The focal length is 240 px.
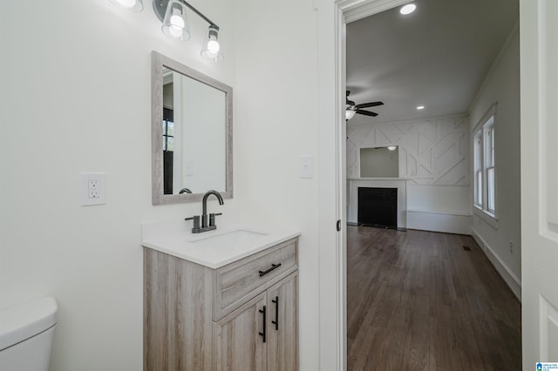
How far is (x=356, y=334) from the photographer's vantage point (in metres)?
1.87

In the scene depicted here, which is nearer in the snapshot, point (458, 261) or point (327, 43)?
point (327, 43)

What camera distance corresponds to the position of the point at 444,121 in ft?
18.1

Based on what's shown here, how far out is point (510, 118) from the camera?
8.71 feet

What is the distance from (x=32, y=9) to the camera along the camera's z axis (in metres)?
0.83

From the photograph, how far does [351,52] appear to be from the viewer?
9.12ft

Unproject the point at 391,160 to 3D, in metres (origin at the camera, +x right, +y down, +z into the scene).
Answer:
(3.03, -0.67, 6.33)

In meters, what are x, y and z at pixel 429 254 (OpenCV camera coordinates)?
(2.47, 1.14, 3.88)

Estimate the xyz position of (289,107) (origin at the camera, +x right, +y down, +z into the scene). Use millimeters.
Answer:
(59, -462, 1396)

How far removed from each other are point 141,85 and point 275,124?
722mm

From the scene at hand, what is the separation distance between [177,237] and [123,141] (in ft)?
1.73

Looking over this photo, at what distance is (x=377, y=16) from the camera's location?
215 centimetres

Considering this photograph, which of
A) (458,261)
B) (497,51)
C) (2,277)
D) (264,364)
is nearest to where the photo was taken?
(2,277)

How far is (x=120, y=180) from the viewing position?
1066 mm

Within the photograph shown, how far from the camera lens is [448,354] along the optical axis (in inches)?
65.2

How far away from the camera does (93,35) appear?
977mm

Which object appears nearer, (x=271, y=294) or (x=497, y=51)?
(x=271, y=294)

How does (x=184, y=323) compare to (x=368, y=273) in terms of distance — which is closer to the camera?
(x=184, y=323)

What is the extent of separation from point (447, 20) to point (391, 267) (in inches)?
114

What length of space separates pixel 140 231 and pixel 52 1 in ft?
3.14

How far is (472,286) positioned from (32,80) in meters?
3.94

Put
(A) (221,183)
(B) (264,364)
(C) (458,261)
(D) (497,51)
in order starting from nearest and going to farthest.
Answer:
(B) (264,364) → (A) (221,183) → (D) (497,51) → (C) (458,261)

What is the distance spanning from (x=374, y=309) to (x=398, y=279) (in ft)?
2.92
